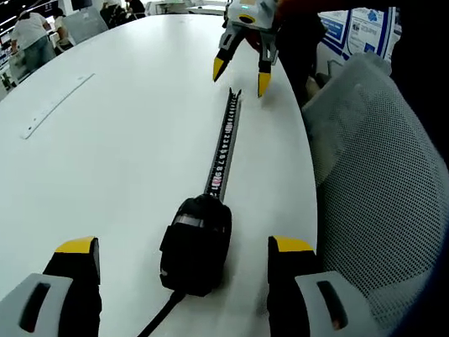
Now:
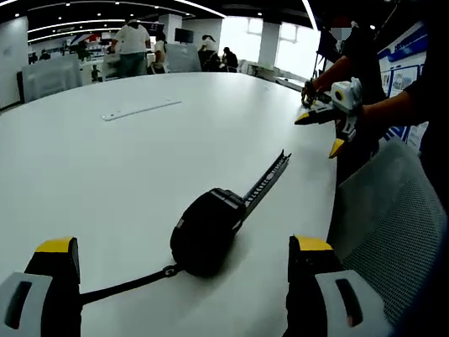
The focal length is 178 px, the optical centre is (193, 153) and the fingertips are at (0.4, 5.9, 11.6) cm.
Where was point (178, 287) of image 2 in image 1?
[192, 310]
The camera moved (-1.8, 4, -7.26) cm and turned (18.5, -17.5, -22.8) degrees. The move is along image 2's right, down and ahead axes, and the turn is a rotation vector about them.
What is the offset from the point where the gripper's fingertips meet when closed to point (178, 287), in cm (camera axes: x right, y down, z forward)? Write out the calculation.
In image 1: (192, 310)
Lens distortion: too large to triangulate
Depth ≈ 15.0 cm
Right of the camera ≈ -1.6 cm
Down from the camera ≈ 14.3 cm
From the fingertips = (right, down, depth) − fingertips = (-1.6, 14.3, 15.0) − (0.4, 5.9, 11.6) = (-2.0, 8.4, 3.4) cm
Would closing now pinch that exact spot? no
